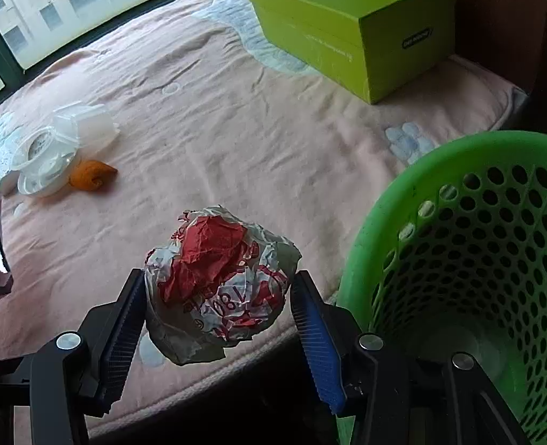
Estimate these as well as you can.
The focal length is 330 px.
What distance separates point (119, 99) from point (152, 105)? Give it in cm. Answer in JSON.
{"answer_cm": 6.8}
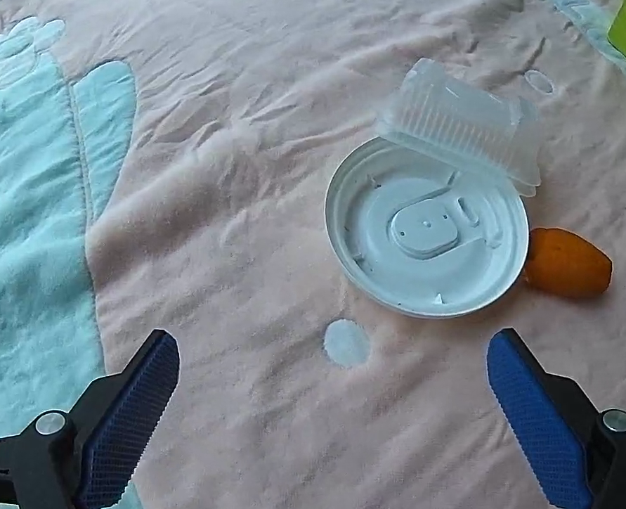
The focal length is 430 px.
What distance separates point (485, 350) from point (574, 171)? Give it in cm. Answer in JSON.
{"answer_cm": 13.4}
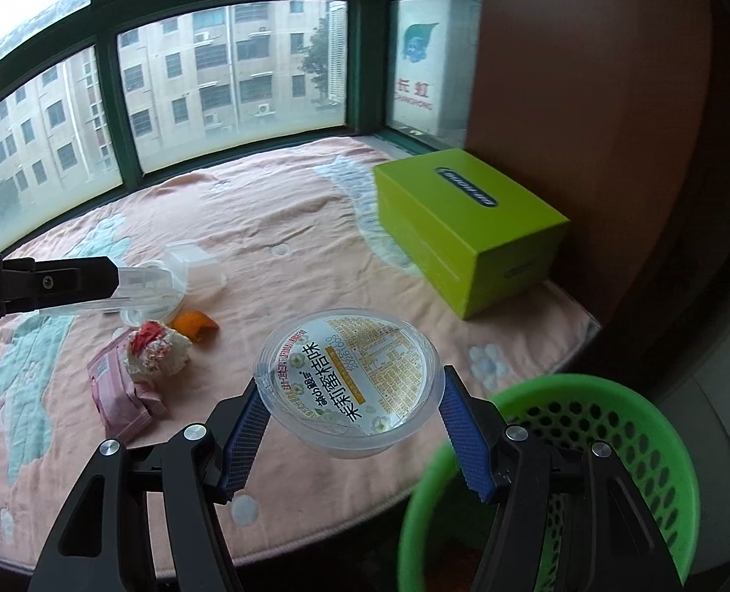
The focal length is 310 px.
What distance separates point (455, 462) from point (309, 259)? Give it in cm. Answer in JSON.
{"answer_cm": 28.0}
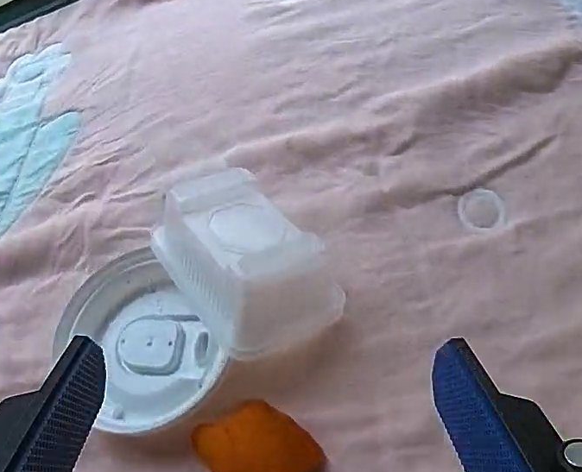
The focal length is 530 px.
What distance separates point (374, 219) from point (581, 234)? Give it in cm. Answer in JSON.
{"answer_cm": 10.4}
